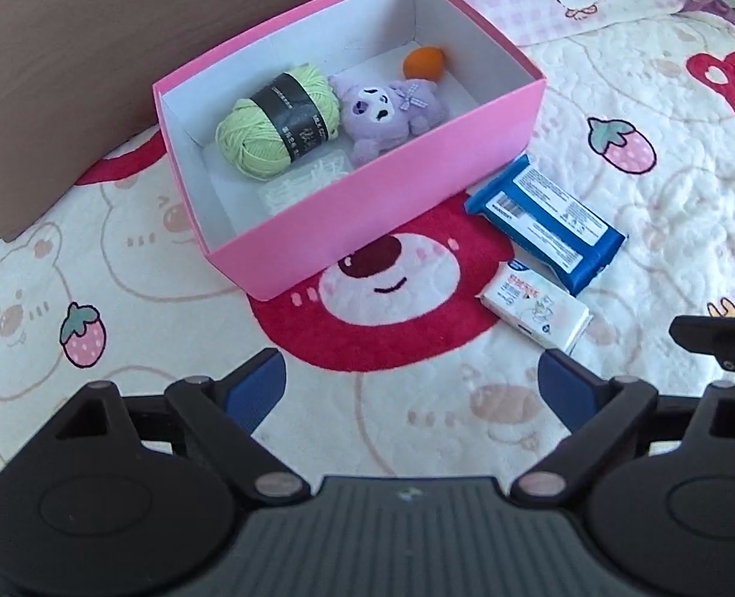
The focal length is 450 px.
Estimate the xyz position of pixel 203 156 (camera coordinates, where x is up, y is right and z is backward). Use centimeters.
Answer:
(14.7, -17.8, -44.0)

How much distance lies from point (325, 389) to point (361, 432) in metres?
0.045

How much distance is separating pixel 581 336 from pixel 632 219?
12.5 centimetres

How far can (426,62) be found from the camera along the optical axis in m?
0.401

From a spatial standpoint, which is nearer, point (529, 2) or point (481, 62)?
point (481, 62)

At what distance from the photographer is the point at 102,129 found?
0.423 metres

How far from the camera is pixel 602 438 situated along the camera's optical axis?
70 mm

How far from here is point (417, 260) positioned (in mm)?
370

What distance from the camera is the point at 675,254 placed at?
1.075ft

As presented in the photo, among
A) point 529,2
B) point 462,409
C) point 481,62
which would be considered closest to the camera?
point 462,409

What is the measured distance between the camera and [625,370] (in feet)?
1.003

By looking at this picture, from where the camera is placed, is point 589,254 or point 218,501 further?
point 589,254

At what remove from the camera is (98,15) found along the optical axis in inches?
13.07

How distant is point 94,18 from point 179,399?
45.9 cm

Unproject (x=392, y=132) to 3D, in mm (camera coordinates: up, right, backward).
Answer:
(148, 21, -382)

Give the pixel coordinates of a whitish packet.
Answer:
[308,183]

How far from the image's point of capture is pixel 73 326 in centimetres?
39.9

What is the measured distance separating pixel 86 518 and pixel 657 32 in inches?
26.11
